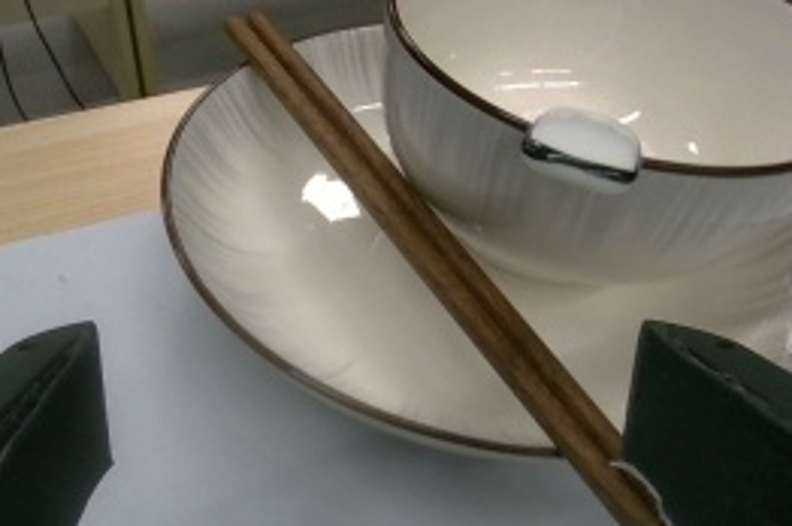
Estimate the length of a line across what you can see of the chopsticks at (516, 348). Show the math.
True size ≈ 1.2 cm
Edge pixels: (494, 367), (534, 334)
Apparent size = sqrt((534 - 494)^2 + (367 - 334)^2) = 52 px
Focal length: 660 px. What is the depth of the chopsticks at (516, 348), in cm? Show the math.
Depth = focal length * true size / apparent size = 660 * 1.2 / 52 = 15.2 cm
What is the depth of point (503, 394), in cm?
16.9
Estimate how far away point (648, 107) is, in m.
0.193
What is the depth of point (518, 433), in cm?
15.9
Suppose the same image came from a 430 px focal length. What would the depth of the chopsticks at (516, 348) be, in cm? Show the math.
Depth = focal length * true size / apparent size = 430 * 1.2 / 52 = 9.9 cm
